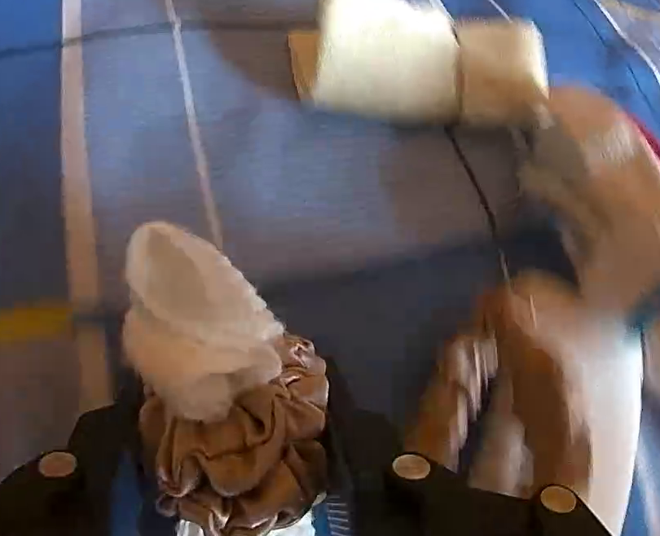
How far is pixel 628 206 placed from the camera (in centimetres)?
13.6

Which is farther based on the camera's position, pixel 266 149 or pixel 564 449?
pixel 266 149

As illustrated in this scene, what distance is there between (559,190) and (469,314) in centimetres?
5.4

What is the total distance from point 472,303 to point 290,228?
0.209 feet

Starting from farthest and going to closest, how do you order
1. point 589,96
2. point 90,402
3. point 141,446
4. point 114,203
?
point 589,96 → point 114,203 → point 90,402 → point 141,446

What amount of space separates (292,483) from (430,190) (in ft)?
0.376

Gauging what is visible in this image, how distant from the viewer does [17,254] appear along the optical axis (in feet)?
0.401

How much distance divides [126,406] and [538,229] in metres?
0.156

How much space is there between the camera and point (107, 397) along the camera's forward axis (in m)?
0.116

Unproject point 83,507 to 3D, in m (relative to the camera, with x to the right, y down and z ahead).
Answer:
(-0.038, 0.041, 0.068)

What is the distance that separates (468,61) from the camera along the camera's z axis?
0.595ft

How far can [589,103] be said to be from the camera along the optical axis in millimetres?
156

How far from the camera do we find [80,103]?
0.148 metres

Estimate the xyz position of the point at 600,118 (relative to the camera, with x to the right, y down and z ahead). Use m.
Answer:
(0.096, -0.049, 0.151)

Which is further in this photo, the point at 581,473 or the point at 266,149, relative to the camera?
the point at 266,149

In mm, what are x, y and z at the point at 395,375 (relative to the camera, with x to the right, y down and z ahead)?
(20, 31, 143)

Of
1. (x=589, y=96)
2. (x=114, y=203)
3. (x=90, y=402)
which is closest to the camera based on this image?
(x=90, y=402)

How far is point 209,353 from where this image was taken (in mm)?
94

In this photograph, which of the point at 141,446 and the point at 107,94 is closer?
the point at 141,446

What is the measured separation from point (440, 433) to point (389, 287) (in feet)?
0.156

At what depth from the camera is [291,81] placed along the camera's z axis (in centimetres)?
17.6

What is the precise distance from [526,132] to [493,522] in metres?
0.156

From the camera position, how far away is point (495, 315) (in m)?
0.132
